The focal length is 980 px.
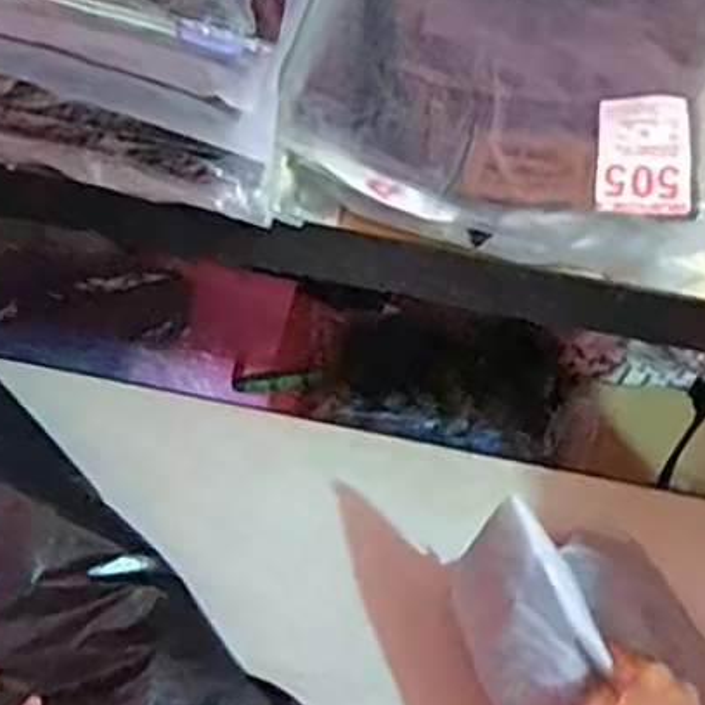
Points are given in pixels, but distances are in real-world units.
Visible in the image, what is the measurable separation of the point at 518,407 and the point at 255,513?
2.066 ft

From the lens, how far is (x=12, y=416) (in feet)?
2.145

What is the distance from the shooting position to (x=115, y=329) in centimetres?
121.1

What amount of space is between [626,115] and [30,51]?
0.356 meters

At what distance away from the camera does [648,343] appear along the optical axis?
1.319 m

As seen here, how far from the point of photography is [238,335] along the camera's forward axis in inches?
47.82

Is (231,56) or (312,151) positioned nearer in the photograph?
(231,56)

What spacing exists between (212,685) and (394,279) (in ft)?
2.569

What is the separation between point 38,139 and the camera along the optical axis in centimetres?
54.8

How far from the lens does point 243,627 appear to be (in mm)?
636

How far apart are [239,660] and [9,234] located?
2.490 ft

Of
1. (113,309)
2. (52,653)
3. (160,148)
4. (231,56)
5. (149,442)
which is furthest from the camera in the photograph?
(113,309)

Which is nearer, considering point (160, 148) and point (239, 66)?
point (239, 66)

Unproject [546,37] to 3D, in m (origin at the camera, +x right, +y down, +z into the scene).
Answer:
(0.130, -0.212, 0.672)

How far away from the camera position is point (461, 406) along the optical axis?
1244 mm

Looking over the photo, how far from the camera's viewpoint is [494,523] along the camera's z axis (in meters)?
0.586

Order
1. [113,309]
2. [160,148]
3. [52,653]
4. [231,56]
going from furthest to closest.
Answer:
[113,309]
[52,653]
[160,148]
[231,56]

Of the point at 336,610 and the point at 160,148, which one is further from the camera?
the point at 336,610

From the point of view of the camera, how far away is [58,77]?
1.674ft

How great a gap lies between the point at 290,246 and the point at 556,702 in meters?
0.829

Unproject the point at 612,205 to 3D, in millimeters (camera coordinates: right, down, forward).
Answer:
(151, -86, 582)

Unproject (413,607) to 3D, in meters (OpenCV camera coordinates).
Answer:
(0.041, 0.176, 0.670)

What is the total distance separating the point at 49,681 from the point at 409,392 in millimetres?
706
